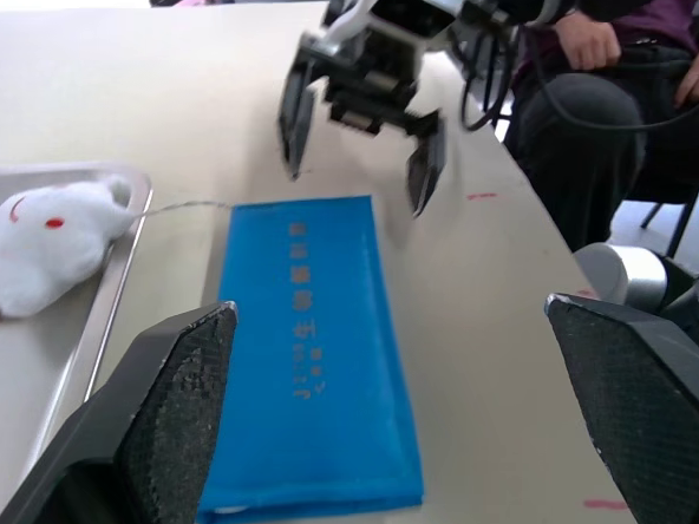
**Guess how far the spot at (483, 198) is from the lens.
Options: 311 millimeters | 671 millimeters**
311 millimeters

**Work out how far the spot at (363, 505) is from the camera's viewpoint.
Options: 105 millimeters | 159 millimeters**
159 millimeters

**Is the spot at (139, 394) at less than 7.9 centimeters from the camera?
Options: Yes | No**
Yes

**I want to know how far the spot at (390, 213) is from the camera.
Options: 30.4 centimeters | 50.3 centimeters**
30.4 centimeters

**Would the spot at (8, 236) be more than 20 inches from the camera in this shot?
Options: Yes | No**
No

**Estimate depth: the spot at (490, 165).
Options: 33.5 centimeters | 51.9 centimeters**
33.5 centimeters

